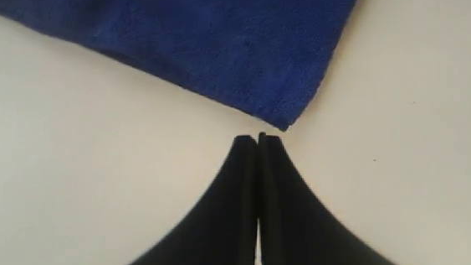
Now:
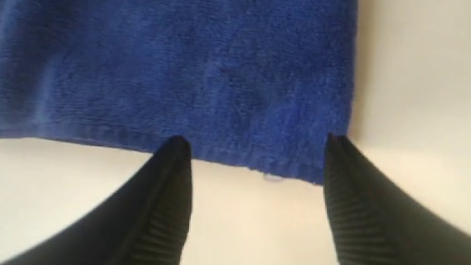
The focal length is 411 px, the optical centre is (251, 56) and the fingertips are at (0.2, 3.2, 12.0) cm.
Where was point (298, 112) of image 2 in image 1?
[285, 84]
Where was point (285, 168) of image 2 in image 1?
[267, 113]
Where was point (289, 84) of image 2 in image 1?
[285, 65]
